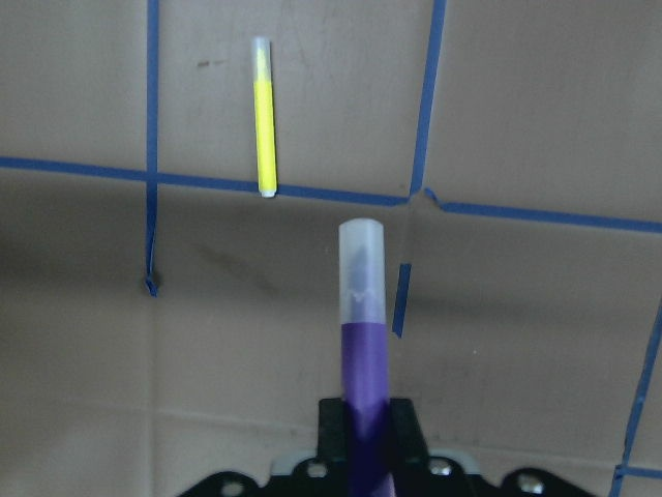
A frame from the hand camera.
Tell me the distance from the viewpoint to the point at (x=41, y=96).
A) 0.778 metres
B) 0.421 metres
B
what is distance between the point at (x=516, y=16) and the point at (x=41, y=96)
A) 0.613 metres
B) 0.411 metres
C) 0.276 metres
B
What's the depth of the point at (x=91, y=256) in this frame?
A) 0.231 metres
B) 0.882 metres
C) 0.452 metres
C
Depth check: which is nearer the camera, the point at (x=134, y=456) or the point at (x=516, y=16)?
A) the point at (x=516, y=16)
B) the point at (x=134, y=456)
A
